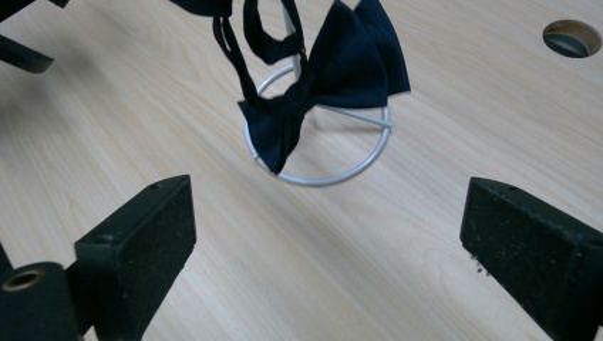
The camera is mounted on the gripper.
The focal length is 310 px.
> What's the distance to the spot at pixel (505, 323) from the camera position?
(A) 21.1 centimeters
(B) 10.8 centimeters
A
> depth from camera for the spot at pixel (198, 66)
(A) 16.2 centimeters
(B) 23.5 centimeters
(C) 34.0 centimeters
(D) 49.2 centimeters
C
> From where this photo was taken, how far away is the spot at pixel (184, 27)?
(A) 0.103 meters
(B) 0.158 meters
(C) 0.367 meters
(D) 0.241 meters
C
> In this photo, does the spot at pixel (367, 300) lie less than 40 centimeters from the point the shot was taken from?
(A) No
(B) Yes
B
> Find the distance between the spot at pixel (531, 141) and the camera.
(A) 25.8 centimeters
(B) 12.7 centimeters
A
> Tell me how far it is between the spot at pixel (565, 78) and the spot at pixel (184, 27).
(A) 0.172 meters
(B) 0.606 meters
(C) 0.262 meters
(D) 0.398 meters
D
